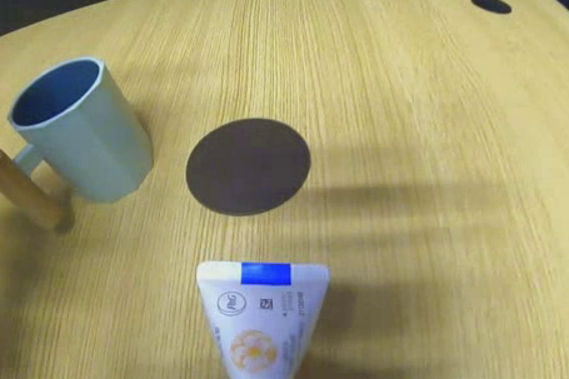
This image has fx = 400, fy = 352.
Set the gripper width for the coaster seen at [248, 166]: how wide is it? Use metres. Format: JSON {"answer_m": 0.088}
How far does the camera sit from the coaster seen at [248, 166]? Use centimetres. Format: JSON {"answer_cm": 27.4}
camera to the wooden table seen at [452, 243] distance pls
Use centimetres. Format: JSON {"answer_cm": 21.8}
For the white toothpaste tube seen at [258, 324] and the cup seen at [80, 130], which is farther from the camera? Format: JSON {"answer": "cup"}
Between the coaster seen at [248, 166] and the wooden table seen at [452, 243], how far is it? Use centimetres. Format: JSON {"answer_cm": 14.6}
